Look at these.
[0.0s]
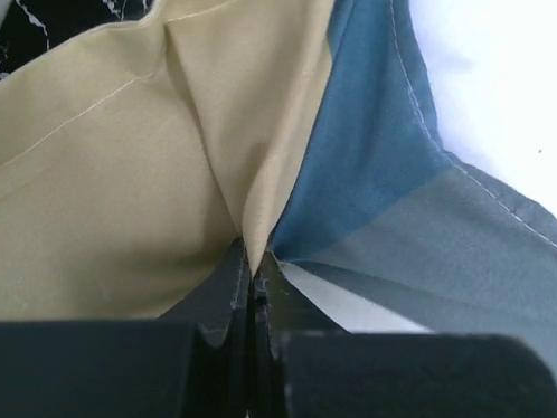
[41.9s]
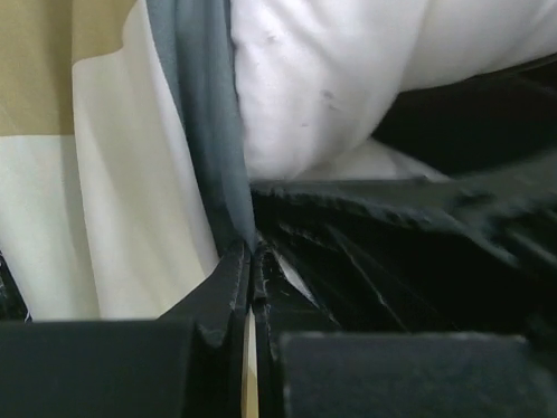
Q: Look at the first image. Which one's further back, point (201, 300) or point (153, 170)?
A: point (153, 170)
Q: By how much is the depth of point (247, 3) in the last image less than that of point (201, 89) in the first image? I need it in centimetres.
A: 3.4
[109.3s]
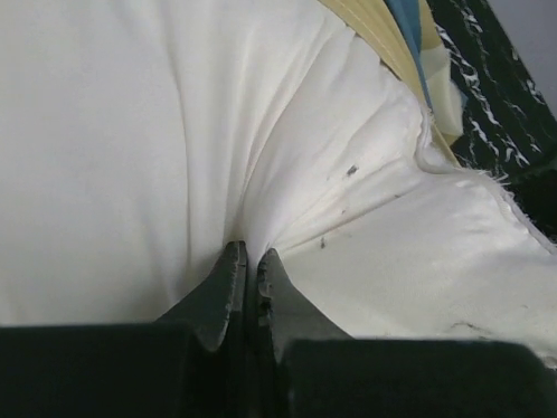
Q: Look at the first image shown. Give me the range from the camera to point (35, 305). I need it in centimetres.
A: 16.2
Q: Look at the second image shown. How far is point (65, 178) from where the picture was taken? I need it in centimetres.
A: 15.8
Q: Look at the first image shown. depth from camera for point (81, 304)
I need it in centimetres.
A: 16.3
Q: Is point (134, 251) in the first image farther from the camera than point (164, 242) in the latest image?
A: Yes
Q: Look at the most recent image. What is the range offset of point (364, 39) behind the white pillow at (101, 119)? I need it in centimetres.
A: 4.7
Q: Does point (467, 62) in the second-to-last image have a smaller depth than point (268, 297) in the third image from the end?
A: No
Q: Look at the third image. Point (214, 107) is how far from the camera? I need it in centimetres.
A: 14.0
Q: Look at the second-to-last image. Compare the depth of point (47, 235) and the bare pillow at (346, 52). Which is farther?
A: point (47, 235)
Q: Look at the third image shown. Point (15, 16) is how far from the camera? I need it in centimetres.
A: 13.8
